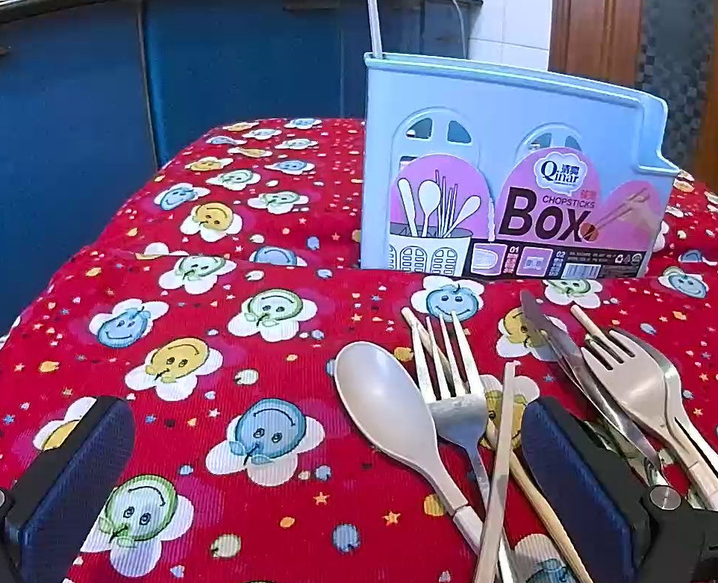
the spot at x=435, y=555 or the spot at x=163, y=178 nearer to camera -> The spot at x=435, y=555
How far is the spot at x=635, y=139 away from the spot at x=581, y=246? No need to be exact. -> 7 cm
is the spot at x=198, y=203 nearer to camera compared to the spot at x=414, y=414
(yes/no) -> No
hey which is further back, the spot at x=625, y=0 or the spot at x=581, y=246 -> The spot at x=625, y=0
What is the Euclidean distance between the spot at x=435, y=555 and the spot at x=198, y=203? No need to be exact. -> 27 cm
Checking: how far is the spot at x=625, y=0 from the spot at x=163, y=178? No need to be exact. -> 145 cm
